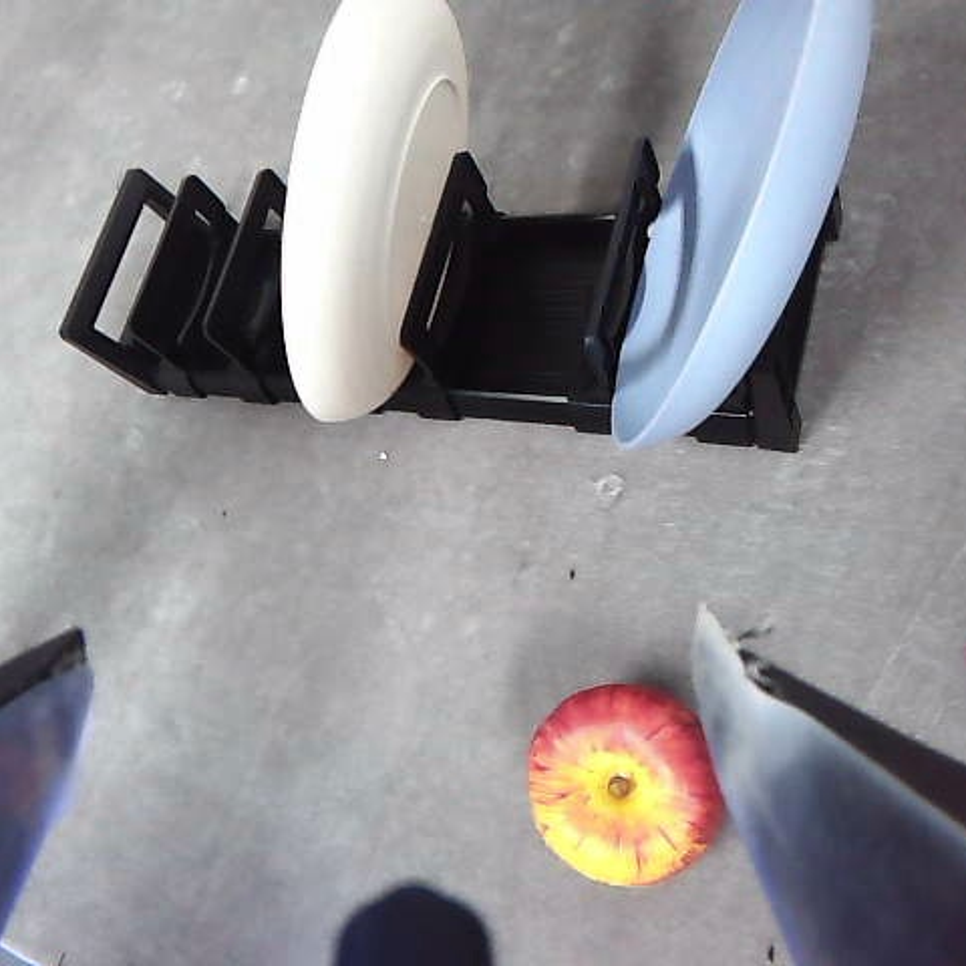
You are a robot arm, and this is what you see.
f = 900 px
Distance from the end of the fingers to the apple seen at (620, 787), please. -> About 21.5 centimetres
